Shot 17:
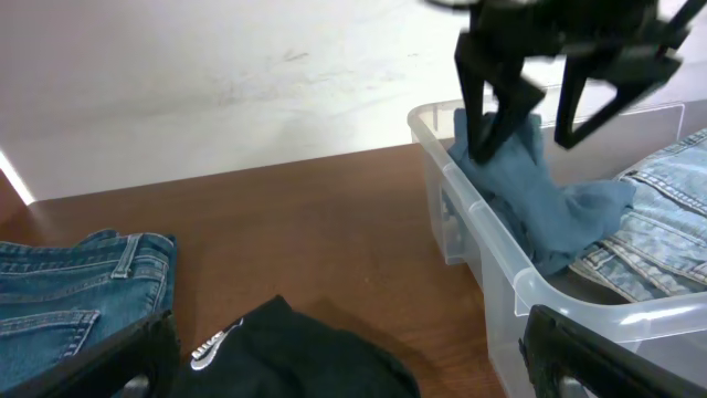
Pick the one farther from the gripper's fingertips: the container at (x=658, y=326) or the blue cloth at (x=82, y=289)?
blue cloth
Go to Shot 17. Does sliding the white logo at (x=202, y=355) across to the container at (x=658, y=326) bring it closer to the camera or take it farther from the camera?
closer
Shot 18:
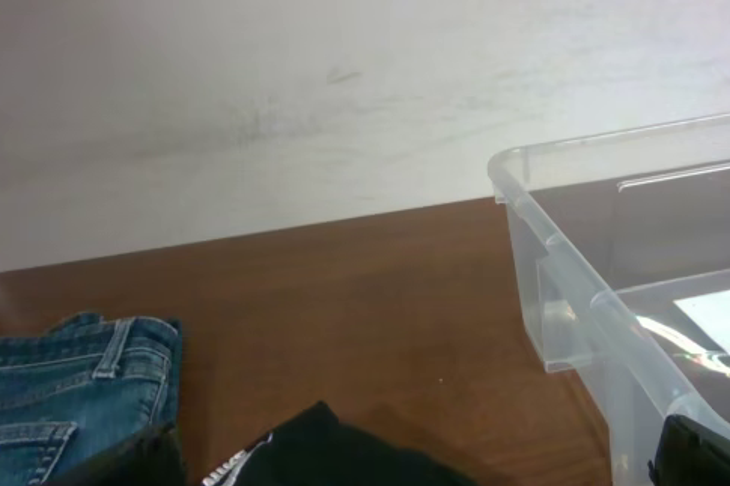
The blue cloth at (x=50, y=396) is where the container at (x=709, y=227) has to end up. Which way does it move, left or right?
left
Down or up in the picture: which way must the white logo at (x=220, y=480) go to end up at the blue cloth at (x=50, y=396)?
up
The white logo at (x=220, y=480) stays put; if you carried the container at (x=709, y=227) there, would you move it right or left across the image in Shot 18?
left
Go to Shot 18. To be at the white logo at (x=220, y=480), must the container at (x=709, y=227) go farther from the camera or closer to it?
closer
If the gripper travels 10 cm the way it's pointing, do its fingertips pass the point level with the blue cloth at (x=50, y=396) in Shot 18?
no
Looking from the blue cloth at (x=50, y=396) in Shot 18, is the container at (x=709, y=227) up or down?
up
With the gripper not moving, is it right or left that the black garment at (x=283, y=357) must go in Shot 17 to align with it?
right
